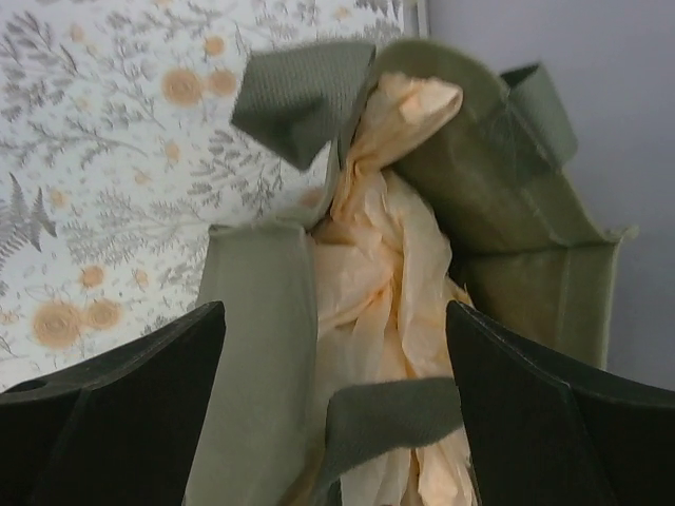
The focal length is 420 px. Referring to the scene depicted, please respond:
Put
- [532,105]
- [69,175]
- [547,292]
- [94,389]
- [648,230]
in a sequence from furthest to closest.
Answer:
[69,175], [648,230], [547,292], [532,105], [94,389]

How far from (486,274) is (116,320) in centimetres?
34.9

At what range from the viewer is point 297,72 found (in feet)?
0.453

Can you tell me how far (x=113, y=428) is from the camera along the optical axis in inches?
3.00

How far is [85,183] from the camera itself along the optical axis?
0.402 metres

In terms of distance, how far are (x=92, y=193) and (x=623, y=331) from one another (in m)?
0.469

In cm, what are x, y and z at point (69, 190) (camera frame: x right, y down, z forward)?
(-26.2, -6.6, 39.9)

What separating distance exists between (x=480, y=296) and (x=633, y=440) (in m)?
0.254

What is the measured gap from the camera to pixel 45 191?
1.295ft

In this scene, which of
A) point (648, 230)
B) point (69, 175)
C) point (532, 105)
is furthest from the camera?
point (69, 175)

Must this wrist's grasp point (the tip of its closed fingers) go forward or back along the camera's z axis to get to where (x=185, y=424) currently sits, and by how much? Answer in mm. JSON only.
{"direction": "back", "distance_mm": 38}

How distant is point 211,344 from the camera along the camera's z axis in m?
0.134

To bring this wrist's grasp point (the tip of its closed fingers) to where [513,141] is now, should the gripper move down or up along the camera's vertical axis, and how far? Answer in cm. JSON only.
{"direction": "up", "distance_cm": 7.3}

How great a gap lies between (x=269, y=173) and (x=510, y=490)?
39.2 centimetres

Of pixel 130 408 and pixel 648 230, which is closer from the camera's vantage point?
pixel 130 408

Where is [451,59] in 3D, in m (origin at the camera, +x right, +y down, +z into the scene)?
(0.050, -0.087, 0.180)

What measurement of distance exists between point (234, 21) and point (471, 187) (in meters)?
0.339

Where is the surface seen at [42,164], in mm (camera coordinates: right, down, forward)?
(-284, -89, 394)

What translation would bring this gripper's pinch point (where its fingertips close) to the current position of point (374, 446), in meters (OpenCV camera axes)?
(0.017, 0.060, 0.025)

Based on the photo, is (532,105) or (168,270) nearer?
(532,105)

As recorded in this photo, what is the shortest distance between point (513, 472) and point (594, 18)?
0.325 metres

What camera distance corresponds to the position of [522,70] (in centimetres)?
18.4

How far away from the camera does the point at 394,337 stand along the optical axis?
23.1 cm

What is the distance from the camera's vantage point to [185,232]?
42.2 cm

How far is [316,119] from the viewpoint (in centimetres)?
14.4

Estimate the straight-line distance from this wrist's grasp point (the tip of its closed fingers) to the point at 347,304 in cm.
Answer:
8.0

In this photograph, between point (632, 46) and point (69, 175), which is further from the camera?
point (69, 175)
